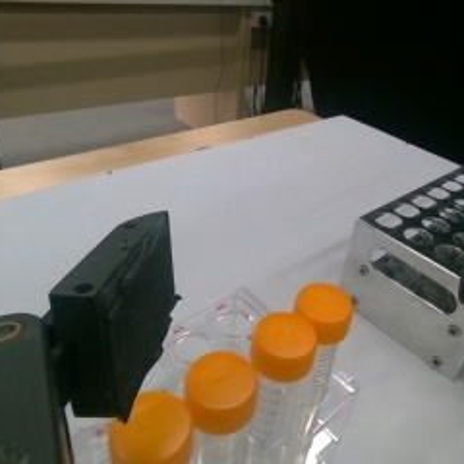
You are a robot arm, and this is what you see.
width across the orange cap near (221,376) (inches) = 0.7
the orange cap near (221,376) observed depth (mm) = 117
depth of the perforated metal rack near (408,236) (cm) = 27.5
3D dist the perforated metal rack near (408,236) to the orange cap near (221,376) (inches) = 7.6
